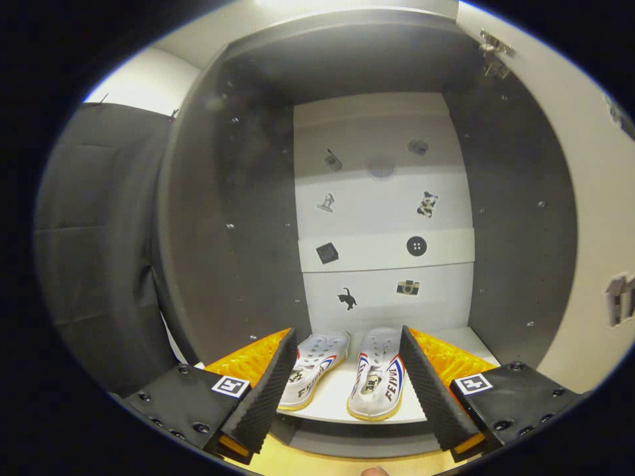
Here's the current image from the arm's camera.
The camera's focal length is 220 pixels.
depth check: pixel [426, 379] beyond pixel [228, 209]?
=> No
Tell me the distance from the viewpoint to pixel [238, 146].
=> Roughly 25.3 cm
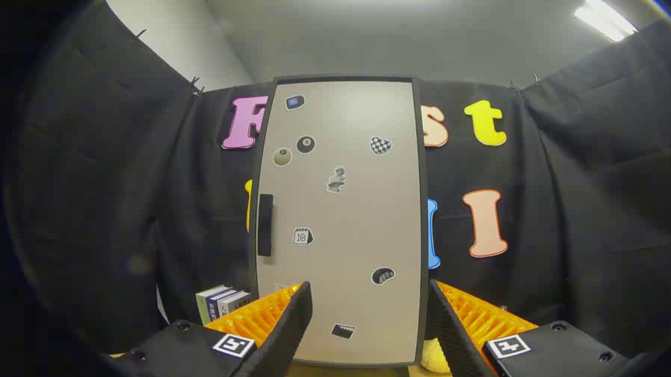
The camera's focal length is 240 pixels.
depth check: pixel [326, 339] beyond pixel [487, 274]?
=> No
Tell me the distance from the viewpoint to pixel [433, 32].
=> Roughly 150.5 cm
